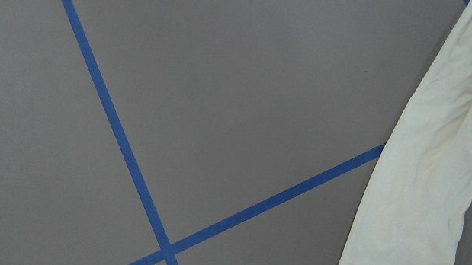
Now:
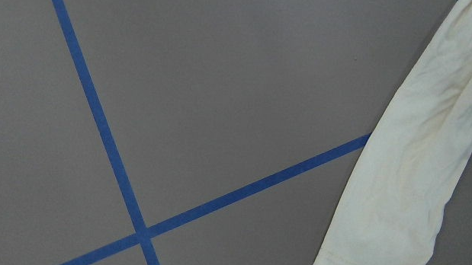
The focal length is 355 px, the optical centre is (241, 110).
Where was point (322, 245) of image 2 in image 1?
[341, 256]
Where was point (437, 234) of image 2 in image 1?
[458, 242]
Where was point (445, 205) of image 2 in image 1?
[465, 212]
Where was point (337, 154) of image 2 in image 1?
[352, 166]
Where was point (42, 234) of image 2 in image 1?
[73, 253]
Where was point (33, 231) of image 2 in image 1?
[65, 250]
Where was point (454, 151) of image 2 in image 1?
[471, 157]
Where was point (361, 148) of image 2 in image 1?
[376, 158]
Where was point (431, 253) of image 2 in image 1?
[454, 261]
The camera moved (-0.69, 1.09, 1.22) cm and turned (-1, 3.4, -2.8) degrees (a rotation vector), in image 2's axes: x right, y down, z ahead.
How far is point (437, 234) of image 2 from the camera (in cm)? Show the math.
In image 1: (458, 242)
Lens distortion: small
Without the rotation = (458, 242) rotated by (1, -3.4, 2.8) degrees = (423, 240)
Parallax in x = 423 − 437 = -14 px
Pixels from centre = 423 − 241 = 182 px
Depth = (focal length × move right − pixels from centre × move ahead) / parallax = (355 × (-0.69) − 182 × 1.22) / (-14) = (-244.95 − 222.04) / (-14) = -466.99 / (-14) = 33.4 cm
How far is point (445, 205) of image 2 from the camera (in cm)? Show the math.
In image 1: (465, 212)
Lens distortion: small
Without the rotation = (465, 212) rotated by (1, -3.4, 2.8) degrees = (431, 212)
Parallax in x = 431 − 445 = -14 px
Pixels from centre = 431 − 241 = 190 px
Depth = (focal length × move right − pixels from centre × move ahead) / parallax = (355 × (-0.69) − 190 × 1.22) / (-14) = (-244.95 − 231.8) / (-14) = -476.75 / (-14) = 34.1 cm
